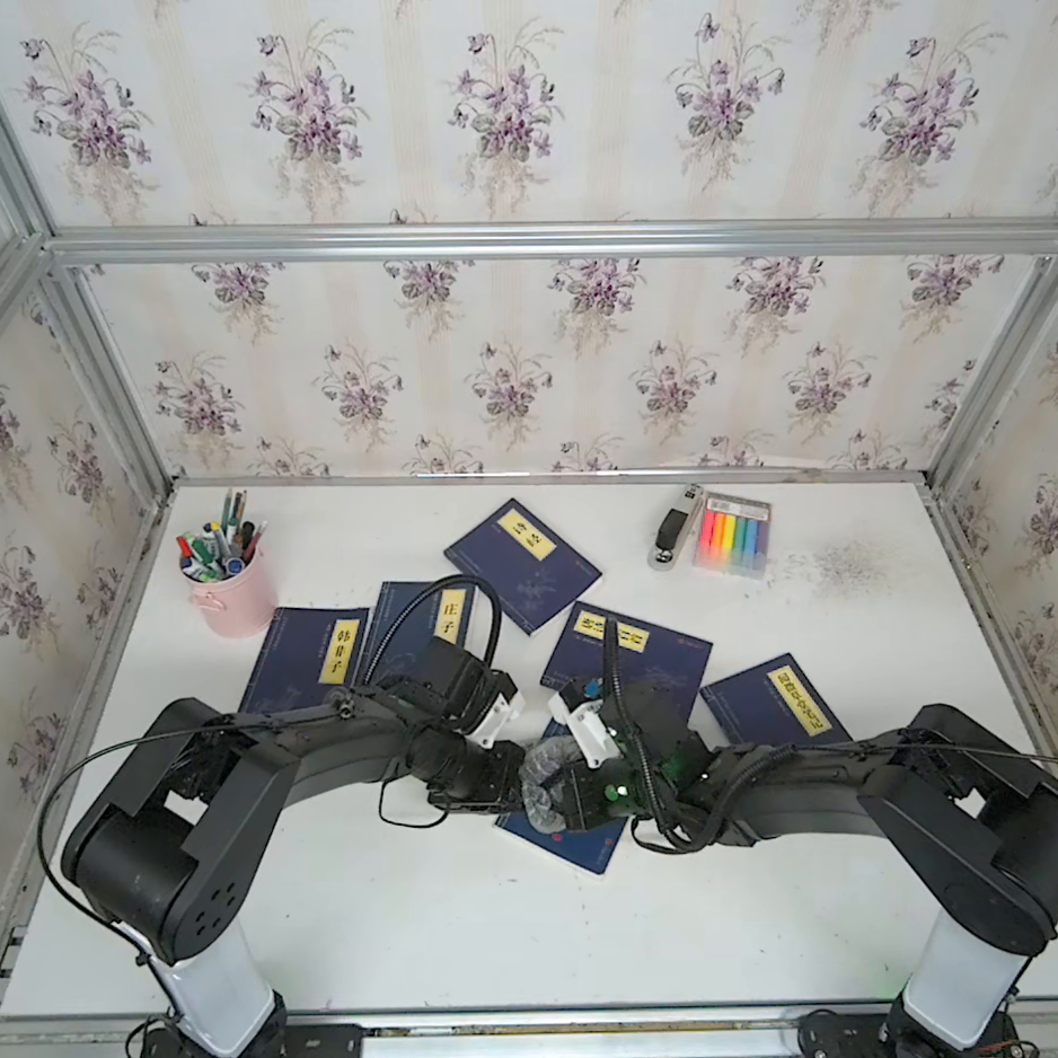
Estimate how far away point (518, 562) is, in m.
1.129
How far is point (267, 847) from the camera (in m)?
0.510
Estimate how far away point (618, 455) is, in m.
1.263
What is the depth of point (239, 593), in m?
0.983
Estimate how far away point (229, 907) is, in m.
0.494
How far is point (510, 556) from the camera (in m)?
1.128
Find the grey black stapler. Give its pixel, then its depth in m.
(672, 538), 1.113 m
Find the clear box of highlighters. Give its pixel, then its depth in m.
(733, 534), 1.158 m
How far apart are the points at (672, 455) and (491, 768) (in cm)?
63.5
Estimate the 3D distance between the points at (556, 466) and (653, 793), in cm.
66.1
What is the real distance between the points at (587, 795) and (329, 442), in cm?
68.0
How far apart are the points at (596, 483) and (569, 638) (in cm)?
32.1
